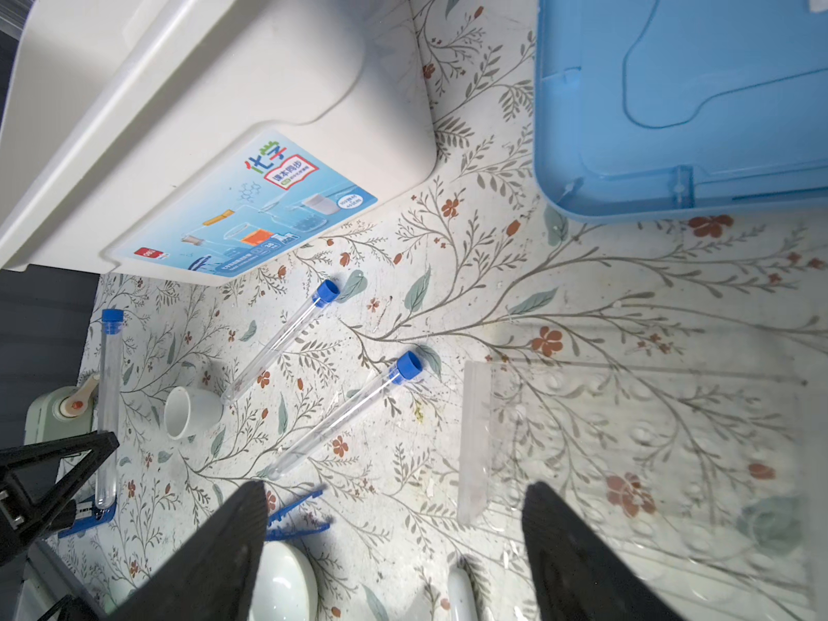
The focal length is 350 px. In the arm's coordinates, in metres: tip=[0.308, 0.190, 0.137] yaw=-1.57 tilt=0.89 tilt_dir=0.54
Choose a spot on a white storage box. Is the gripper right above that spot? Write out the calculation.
White storage box: pixel (208, 128)
Going straight down, the gripper lands at: (509, 449)
Gap right in the picture ≈ -0.093 m
Gap up in the picture ≈ 0.143 m
Picture right, in the arm's axes = (cos(yaw), sin(yaw)) = (cos(-1.57), sin(-1.57)) = (0.001, -1.000)
Picture up, in the arm's axes = (-sin(yaw), cos(yaw)) = (1.000, 0.001)
Move = gap right × picture right + gap up × picture up = -0.093 × (0.001, -1.000) + 0.143 × (1.000, 0.001) = (0.143, 0.093) m
Target = tip + move = (0.308, 0.190) + (0.143, 0.093) = (0.451, 0.283) m
Distance to move = √(0.143² + 0.093²) = 0.171 m
Lined up (within 0.02 m)? 0.171 ≥ 0.02, so no
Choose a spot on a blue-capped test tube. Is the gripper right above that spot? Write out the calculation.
Blue-capped test tube: pixel (325, 294)
Going straight down, the gripper lands at: (509, 449)
Gap right in the picture ≈ -0.131 m
Gap up in the picture ≈ 0.103 m
Picture right, in the arm's axes = (cos(yaw), sin(yaw)) = (cos(-1.57), sin(-1.57)) = (0.001, -1.000)
Picture up, in the arm's axes = (-sin(yaw), cos(yaw)) = (1.000, 0.001)
Move = gap right × picture right + gap up × picture up = -0.131 × (0.001, -1.000) + 0.103 × (1.000, 0.001) = (0.103, 0.131) m
Target = tip + move = (0.308, 0.190) + (0.103, 0.131) = (0.411, 0.321) m
Distance to move = √(0.103² + 0.131²) = 0.167 m
Lined up (within 0.02 m)? 0.167 ≥ 0.02, so no
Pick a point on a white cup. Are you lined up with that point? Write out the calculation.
White cup: pixel (194, 408)
Going straight down, the gripper lands at: (509, 449)
Gap right in the picture ≈ -0.268 m
Gap up in the picture ≈ 0.020 m
Picture right, in the arm's axes = (cos(yaw), sin(yaw)) = (cos(-1.57), sin(-1.57)) = (0.001, -1.000)
Picture up, in the arm's axes = (-sin(yaw), cos(yaw)) = (1.000, 0.001)
Move = gap right × picture right + gap up × picture up = -0.268 × (0.001, -1.000) + 0.020 × (1.000, 0.001) = (0.020, 0.268) m
Target = tip + move = (0.308, 0.190) + (0.020, 0.268) = (0.328, 0.458) m
Distance to move = √(0.020² + 0.268²) = 0.269 m
Lined up (within 0.02 m)? 0.269 ≥ 0.02, so no
